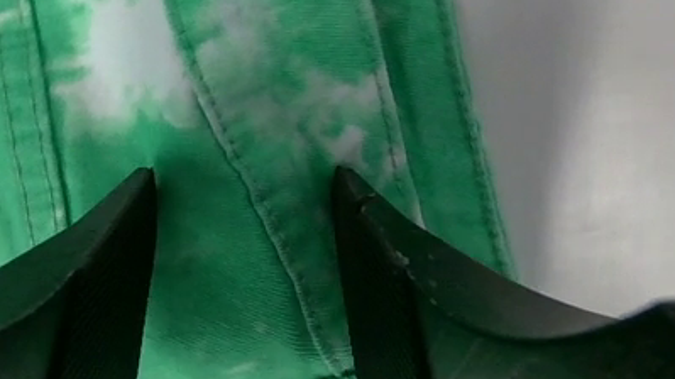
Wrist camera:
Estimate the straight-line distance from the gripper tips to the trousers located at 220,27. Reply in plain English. The distance from the fingertips to the trousers located at 220,27 is 3.7 centimeters.
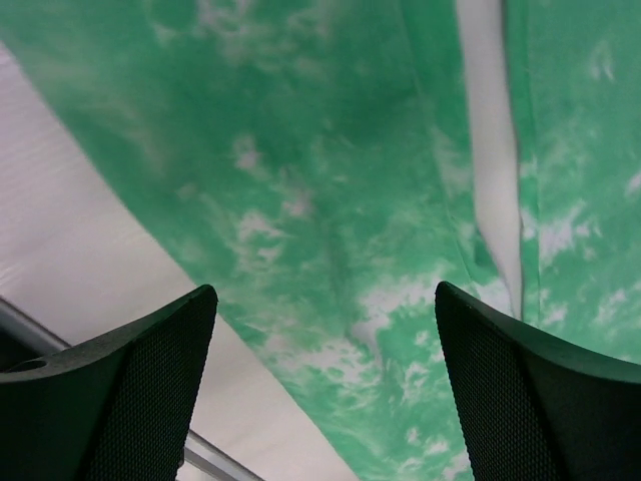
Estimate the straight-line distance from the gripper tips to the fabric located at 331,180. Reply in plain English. The distance from the fingertips to the fabric located at 331,180 is 5.6 centimeters.
